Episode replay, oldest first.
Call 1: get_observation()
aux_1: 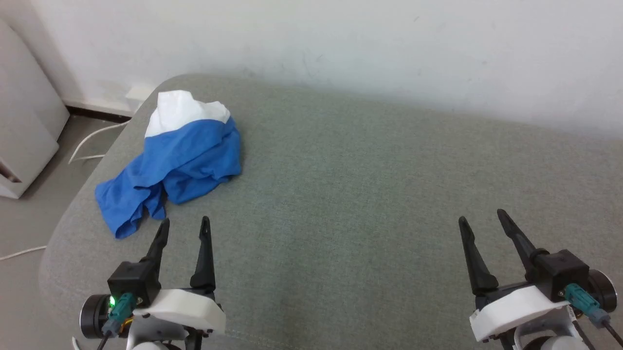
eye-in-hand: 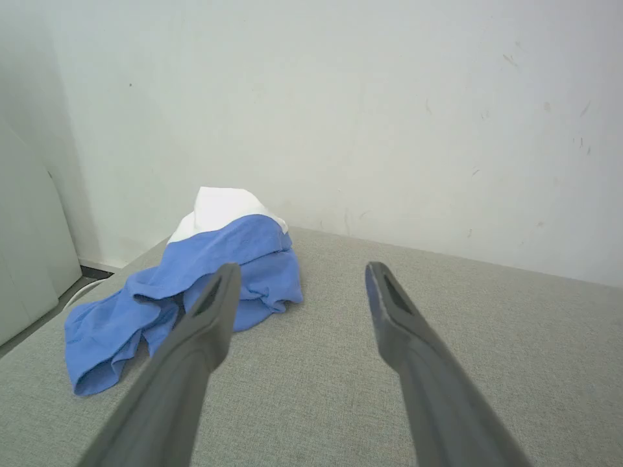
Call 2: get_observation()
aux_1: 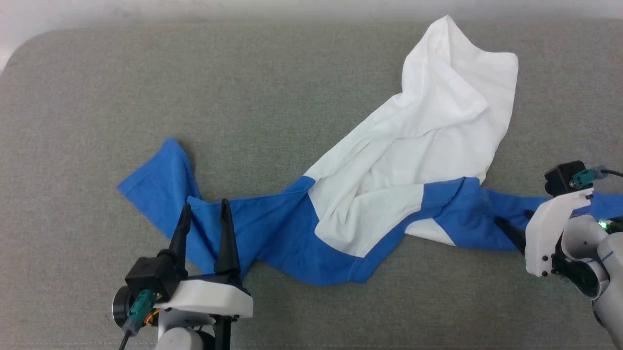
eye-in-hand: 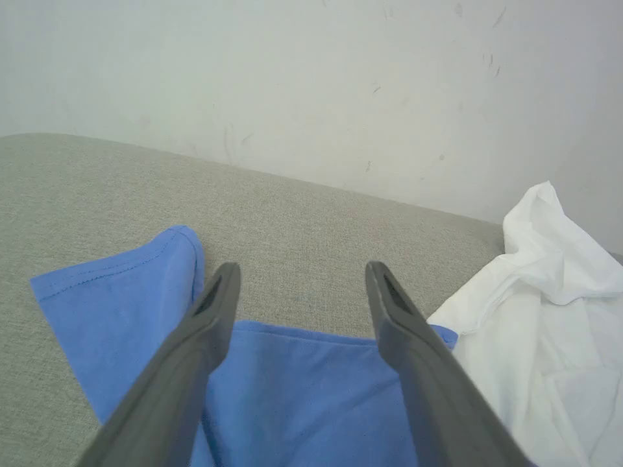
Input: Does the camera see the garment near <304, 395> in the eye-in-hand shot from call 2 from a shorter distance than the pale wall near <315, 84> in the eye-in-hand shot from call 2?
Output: Yes
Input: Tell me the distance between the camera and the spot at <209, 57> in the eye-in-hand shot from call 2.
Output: 49.8 cm
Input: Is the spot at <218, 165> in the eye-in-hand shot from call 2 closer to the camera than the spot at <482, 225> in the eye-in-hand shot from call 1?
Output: Yes
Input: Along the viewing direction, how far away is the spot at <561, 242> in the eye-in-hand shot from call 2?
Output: 32.4 cm
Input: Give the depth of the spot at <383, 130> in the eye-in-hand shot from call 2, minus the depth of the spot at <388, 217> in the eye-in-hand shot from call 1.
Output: -14.7 cm
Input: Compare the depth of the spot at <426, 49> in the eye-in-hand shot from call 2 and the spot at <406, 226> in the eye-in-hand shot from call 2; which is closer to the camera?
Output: The spot at <406, 226> in the eye-in-hand shot from call 2
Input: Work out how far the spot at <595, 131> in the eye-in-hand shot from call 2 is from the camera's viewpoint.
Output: 54.2 cm
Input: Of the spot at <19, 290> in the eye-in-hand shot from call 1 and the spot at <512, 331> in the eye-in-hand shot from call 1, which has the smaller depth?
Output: The spot at <512, 331> in the eye-in-hand shot from call 1
